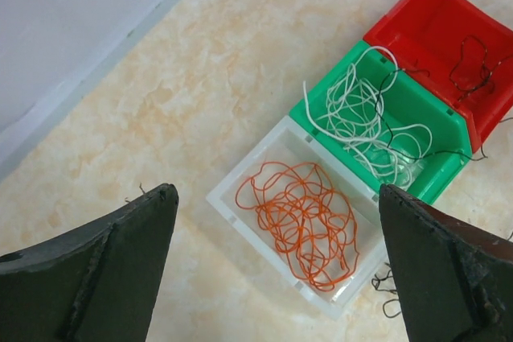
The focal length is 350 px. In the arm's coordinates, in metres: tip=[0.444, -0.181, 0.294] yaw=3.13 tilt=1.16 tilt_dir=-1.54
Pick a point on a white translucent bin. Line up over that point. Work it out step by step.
White translucent bin: pixel (289, 146)
Going straight down, the gripper lands at: (296, 231)
Gap right in the image ≈ -0.005 m
Gap up in the image ≈ 0.087 m
Image right, in the arm's axes = (cos(yaw), sin(yaw)) = (cos(3.13), sin(3.13)) = (-1.000, 0.012)
Image up, in the arm's axes = (-sin(yaw), cos(yaw)) = (-0.012, -1.000)
Move = gap right × image right + gap up × image up = -0.005 × (-1.000, 0.012) + 0.087 × (-0.012, -1.000) = (0.004, -0.087) m
Target = tip + move = (0.444, -0.181) + (0.004, -0.087) = (0.448, -0.268) m
Length of the move = √(0.004² + (-0.087)²) = 0.087 m
Lined up before the move (within 0.02 m)? 0.087 ≥ 0.02, so no
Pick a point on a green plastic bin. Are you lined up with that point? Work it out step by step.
Green plastic bin: pixel (414, 106)
Going straight down, the gripper lands at: (296, 231)
Gap right in the image ≈ 0.135 m
Gap up in the image ≈ 0.133 m
Image right, in the arm's axes = (cos(yaw), sin(yaw)) = (cos(3.13), sin(3.13)) = (-1.000, 0.012)
Image up, in the arm's axes = (-sin(yaw), cos(yaw)) = (-0.012, -1.000)
Move = gap right × image right + gap up × image up = 0.135 × (-1.000, 0.012) + 0.133 × (-0.012, -1.000) = (-0.137, -0.131) m
Target = tip + move = (0.444, -0.181) + (-0.137, -0.131) = (0.307, -0.312) m
Length of the move = √((-0.137)² + (-0.131)²) = 0.190 m
Lined up (within 0.02 m)? 0.190 ≥ 0.02, so no
